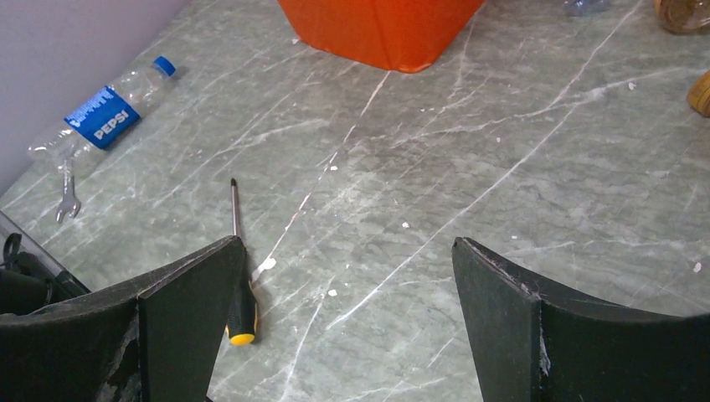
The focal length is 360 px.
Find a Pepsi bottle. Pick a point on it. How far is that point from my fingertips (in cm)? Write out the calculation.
Where the fingertips would meet: pixel (347, 245), depth ≈ 14.9 cm
Pepsi bottle: pixel (100, 113), depth ≈ 52.1 cm
Ahead = object depth - fingertip depth = 52.1 - 14.9 = 37.2 cm
Right of the fingertips ≈ -37.3 cm
Down from the fingertips ≈ -14.3 cm
Total distance = √(ahead² + right² + down²) = √(37.2² + (-37.3)² + (-14.3)²) = 54.6 cm
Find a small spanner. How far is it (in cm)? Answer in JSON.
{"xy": [67, 201], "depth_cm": 51.6}
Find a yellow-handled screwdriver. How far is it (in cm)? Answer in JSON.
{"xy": [243, 315], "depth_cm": 32.6}
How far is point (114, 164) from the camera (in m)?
0.529
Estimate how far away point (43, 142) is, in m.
0.588
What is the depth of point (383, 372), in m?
0.296
